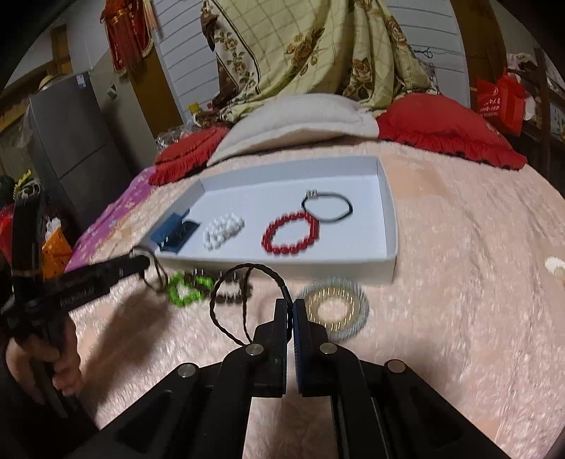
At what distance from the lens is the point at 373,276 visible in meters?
0.17

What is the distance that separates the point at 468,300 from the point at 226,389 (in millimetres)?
186

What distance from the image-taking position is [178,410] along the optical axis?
46 millimetres

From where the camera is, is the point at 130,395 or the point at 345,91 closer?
the point at 130,395

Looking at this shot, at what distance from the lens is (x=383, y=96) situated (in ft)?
2.38

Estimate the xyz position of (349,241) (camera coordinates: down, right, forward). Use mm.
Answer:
(-10, 67, 218)

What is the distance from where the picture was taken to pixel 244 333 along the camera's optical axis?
0.566 ft

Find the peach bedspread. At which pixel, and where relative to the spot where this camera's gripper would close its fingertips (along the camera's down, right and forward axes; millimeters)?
(459, 282), offset (-8, 152, 15)

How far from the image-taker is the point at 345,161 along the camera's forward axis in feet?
1.01

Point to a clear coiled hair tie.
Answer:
[334,310]

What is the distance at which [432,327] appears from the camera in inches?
5.08

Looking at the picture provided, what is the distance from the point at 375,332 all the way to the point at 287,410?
0.277 ft

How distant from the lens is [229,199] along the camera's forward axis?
14.27 inches

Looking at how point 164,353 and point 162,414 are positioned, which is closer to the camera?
point 162,414

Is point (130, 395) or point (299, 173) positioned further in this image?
point (299, 173)

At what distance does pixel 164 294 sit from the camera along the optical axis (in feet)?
0.76

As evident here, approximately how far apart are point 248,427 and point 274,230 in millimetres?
203

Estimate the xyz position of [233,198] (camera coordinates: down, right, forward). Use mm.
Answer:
(-91, -88, 361)

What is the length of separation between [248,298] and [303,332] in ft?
0.38
